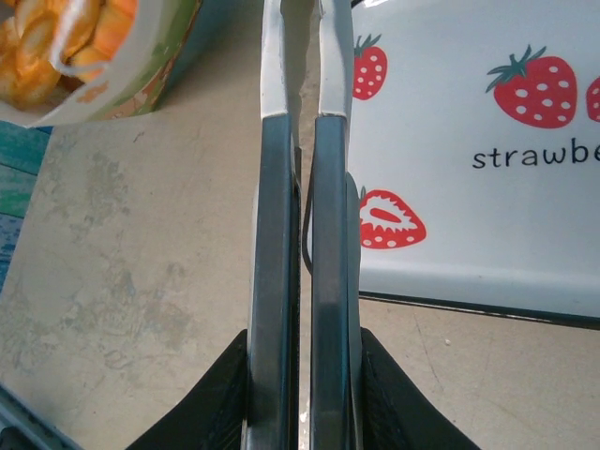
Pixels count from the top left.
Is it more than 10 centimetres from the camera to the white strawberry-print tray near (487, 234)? Yes
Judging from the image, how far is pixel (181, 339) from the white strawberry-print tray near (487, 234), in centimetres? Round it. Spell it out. Twenty-nine centimetres
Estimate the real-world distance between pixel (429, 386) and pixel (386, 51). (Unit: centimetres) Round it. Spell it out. Twenty-six centimetres
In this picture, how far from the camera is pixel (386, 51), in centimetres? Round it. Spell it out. Thirty-one centimetres
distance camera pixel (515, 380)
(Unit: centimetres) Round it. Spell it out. Twenty-two centimetres
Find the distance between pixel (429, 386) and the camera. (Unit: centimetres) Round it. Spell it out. Twenty-four centimetres
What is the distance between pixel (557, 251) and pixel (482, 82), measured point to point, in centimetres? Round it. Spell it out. Thirteen centimetres
